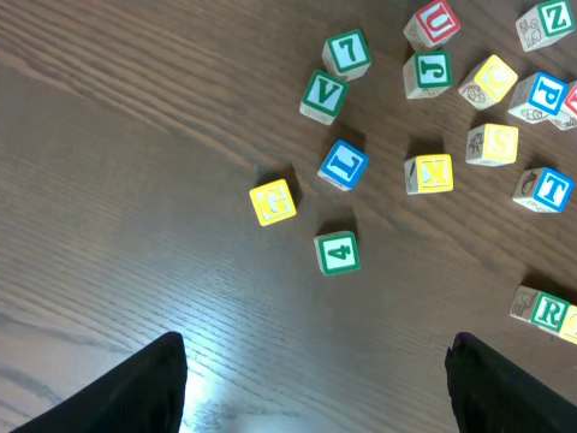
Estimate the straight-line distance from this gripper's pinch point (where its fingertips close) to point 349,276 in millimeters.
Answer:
254

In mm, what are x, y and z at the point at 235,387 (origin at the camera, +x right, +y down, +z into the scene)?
(-46, 149, 341)

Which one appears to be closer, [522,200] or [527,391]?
[527,391]

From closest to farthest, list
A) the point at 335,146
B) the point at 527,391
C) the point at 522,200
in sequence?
1. the point at 527,391
2. the point at 335,146
3. the point at 522,200

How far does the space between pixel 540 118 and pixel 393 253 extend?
17.8 centimetres

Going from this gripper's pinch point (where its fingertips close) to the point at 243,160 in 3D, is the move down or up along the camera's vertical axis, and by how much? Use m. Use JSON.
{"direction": "up", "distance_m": 0.082}

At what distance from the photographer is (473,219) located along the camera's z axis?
0.347 m

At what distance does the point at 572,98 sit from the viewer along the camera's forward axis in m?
0.319

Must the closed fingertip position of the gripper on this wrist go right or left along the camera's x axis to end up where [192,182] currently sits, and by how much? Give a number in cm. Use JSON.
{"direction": "left", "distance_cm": 8.6}

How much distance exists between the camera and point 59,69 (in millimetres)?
334

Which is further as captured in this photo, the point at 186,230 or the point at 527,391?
the point at 186,230

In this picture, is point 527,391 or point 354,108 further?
point 354,108

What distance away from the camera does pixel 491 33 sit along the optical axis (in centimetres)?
34.6

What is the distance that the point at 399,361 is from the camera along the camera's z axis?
34.6cm

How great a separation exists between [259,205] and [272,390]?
0.539 ft

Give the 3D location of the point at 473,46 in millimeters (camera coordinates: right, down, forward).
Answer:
(169, -156, 346)

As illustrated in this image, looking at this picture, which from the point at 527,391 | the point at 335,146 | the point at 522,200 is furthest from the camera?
the point at 522,200

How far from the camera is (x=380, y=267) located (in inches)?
13.56

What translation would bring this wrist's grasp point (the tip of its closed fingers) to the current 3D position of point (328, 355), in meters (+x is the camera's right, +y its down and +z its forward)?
(0.031, 0.089, 0.248)

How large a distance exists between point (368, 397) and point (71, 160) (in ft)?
1.073

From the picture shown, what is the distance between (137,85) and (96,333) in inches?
8.31

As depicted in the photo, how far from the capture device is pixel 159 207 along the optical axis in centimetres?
33.8

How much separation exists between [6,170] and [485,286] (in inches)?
16.73

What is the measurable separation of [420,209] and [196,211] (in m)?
0.197

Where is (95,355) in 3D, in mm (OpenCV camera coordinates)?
(-162, 117, 337)

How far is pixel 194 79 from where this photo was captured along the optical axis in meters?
0.338

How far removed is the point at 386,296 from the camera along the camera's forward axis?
34.5cm
